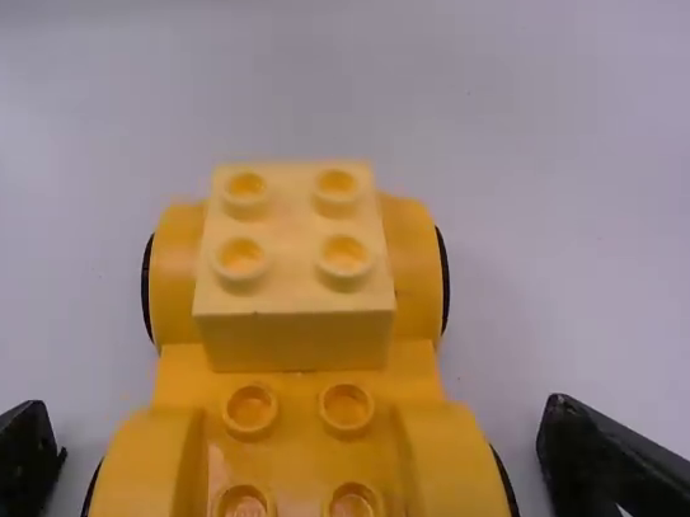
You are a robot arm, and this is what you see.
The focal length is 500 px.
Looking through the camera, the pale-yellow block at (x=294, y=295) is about 3.1 inches away.
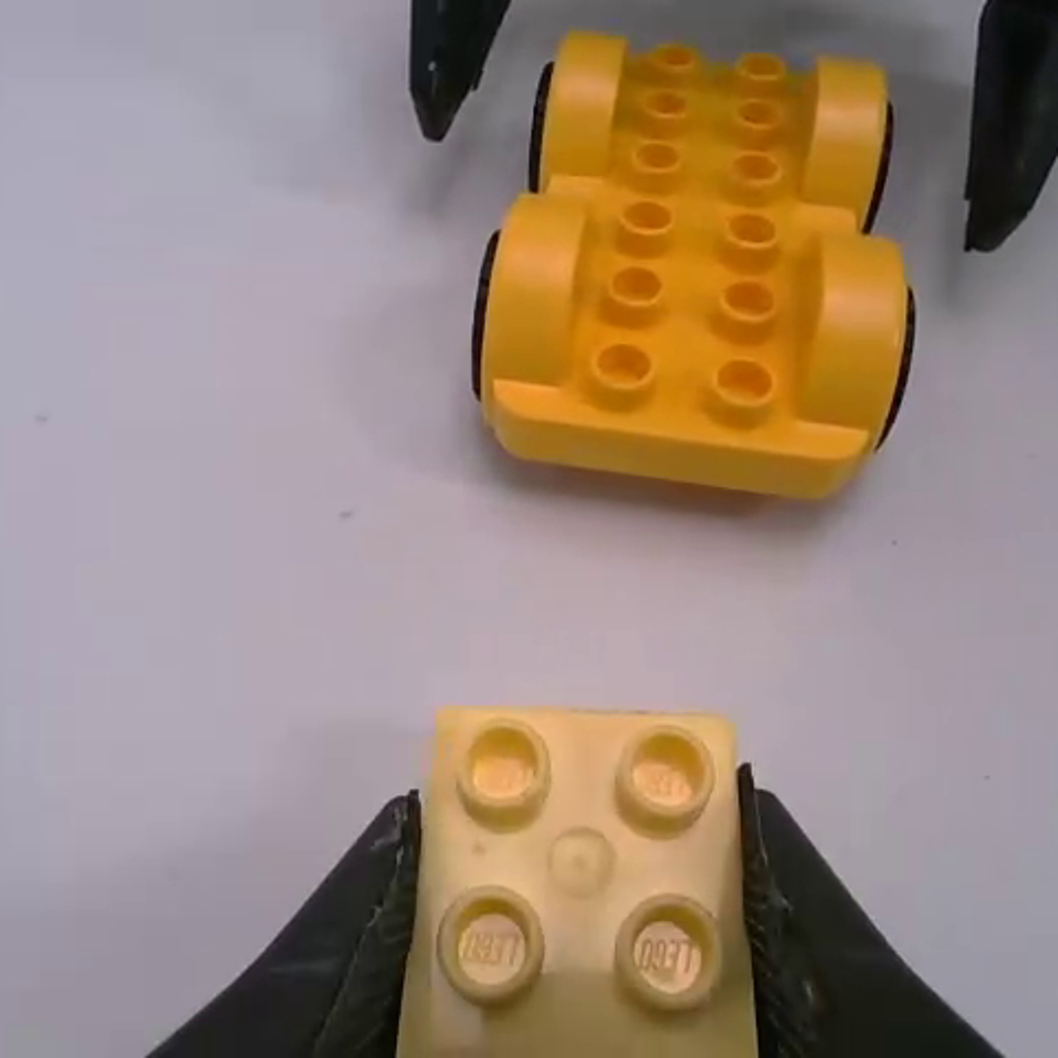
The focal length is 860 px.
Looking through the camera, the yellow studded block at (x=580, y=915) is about 3.2 inches away.
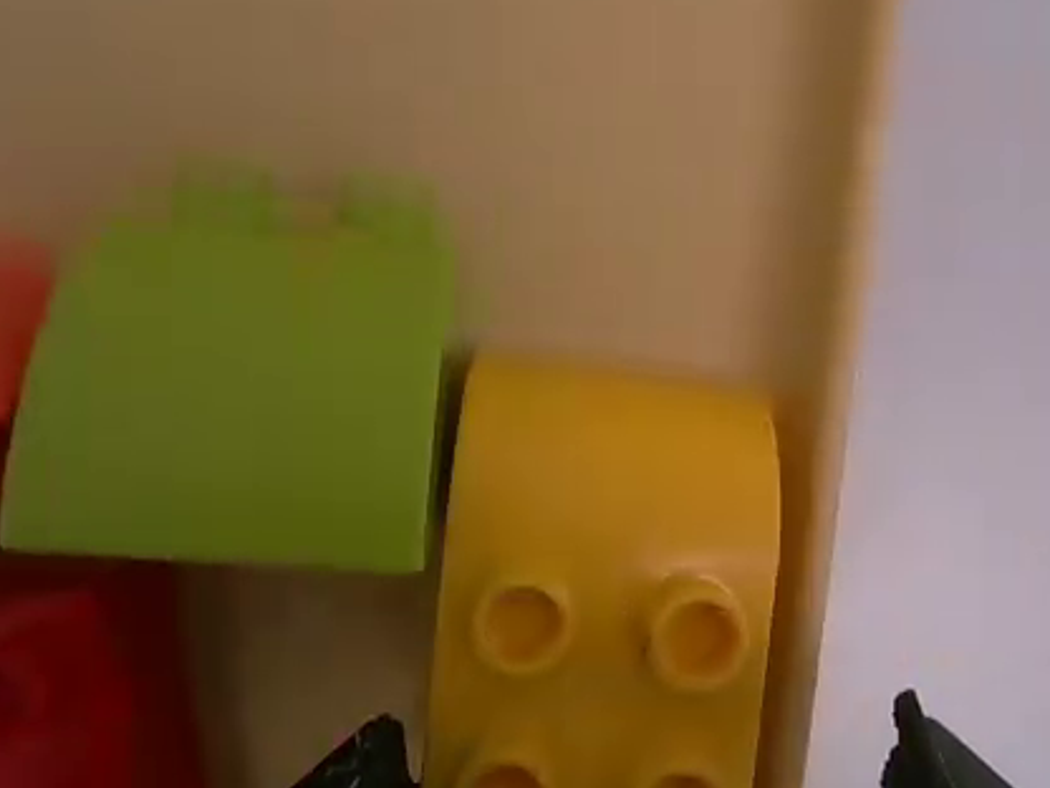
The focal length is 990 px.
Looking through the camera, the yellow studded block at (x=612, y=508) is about 3.6 inches away.
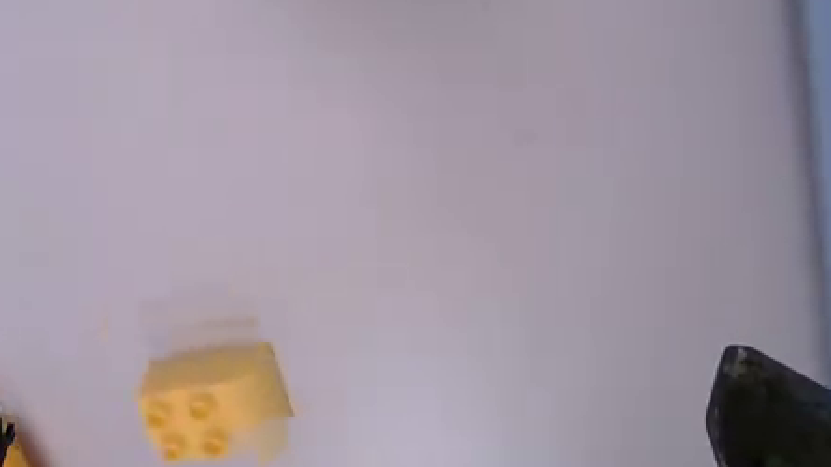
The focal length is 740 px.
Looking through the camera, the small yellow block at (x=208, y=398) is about 10.0 inches away.
